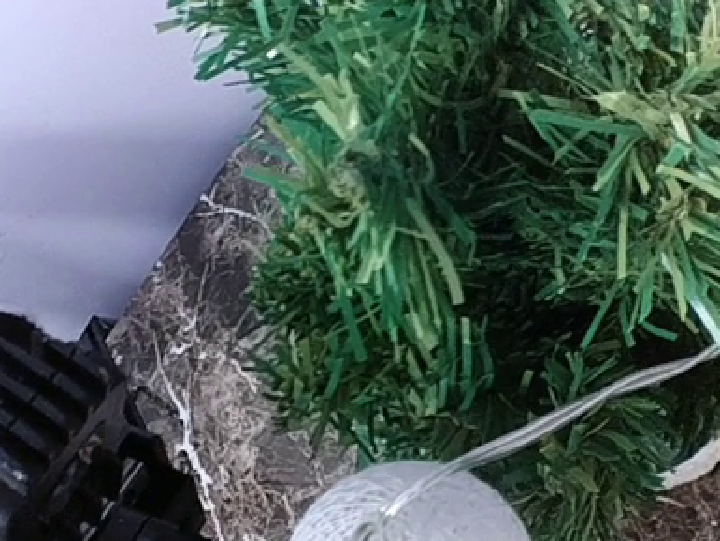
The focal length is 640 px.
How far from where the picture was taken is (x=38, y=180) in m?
0.599

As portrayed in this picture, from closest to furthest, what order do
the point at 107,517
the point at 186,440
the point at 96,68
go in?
the point at 107,517 < the point at 186,440 < the point at 96,68

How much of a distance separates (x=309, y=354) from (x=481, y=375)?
0.038 meters

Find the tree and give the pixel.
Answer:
[545, 156]

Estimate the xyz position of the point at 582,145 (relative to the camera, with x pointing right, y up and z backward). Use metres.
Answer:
(0.037, 0.021, -0.101)

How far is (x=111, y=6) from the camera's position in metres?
0.568

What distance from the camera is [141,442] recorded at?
16.8cm

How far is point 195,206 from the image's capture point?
656mm

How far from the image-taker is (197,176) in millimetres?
702

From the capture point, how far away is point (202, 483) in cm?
46.9

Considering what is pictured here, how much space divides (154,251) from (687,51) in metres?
0.684

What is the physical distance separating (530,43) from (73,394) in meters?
0.095

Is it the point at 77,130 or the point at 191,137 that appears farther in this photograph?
the point at 191,137

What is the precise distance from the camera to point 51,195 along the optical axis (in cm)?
61.4

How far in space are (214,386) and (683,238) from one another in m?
0.462

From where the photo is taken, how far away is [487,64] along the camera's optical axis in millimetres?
103

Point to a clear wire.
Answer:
(616,394)

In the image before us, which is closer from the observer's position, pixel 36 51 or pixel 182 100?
pixel 36 51

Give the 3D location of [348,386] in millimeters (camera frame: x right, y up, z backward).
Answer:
(-2, -25, -135)
